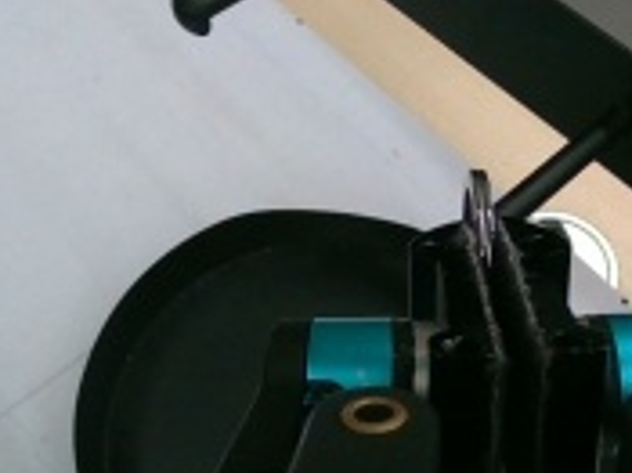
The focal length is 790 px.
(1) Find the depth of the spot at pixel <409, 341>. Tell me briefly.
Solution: 8.8 centimeters.
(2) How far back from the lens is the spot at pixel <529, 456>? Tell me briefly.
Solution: 8.1 centimeters or so.
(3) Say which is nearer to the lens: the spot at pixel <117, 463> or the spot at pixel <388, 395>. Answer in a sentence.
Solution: The nearer one is the spot at pixel <388, 395>.
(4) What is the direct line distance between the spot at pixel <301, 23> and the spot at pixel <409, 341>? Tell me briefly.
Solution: Estimated: 32.1 centimeters.
